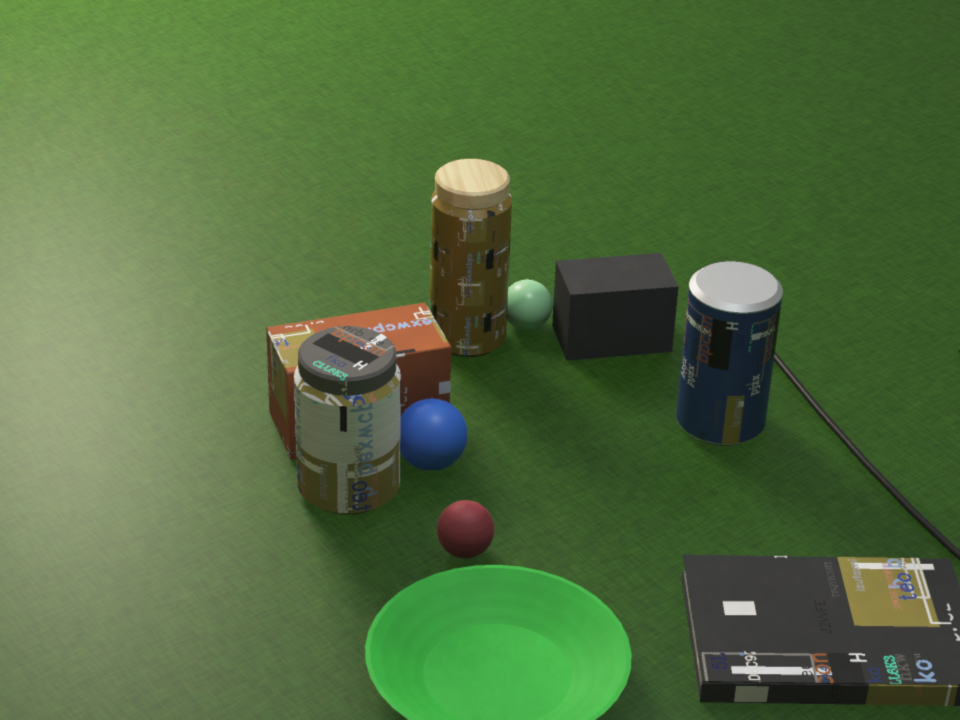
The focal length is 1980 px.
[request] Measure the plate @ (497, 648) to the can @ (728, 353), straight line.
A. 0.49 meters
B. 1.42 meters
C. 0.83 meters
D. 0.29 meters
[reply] D
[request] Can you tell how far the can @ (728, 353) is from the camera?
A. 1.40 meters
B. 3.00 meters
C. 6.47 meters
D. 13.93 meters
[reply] A
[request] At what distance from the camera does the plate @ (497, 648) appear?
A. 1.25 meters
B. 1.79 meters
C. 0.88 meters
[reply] A
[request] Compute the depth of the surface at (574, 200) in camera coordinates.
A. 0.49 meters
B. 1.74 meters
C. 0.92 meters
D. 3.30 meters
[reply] B
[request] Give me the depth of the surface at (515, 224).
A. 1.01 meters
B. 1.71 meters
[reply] B
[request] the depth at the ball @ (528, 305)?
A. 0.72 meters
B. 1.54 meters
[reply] B
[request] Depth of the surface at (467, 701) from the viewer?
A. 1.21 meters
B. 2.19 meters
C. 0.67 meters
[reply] A
